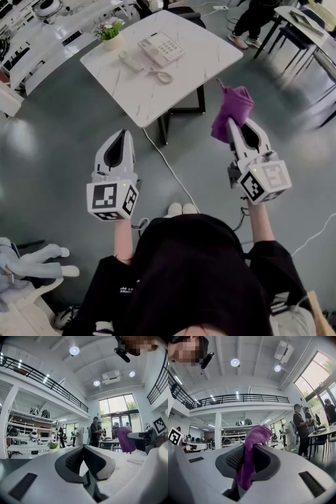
| the cloth near [254, 434] distance from the surface at [255, 393] | 3.72 meters |
| the cloth near [254, 434] z distance from camera | 0.11 meters |
| the surface at [261, 383] camera range | 3.61 meters |
